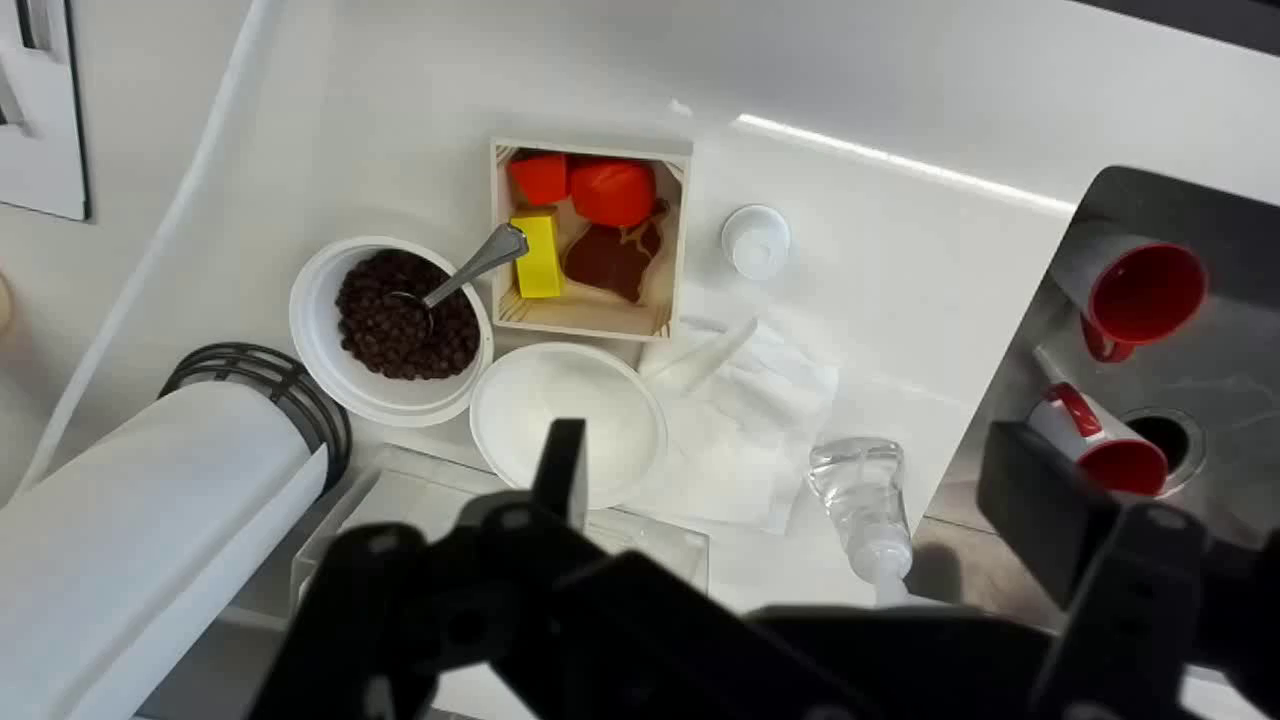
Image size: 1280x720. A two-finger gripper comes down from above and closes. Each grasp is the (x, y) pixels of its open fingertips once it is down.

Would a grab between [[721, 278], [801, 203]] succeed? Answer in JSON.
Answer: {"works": true}

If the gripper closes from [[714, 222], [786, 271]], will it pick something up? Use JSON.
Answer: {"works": true}

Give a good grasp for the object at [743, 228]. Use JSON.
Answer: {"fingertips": [[708, 246], [802, 228]]}

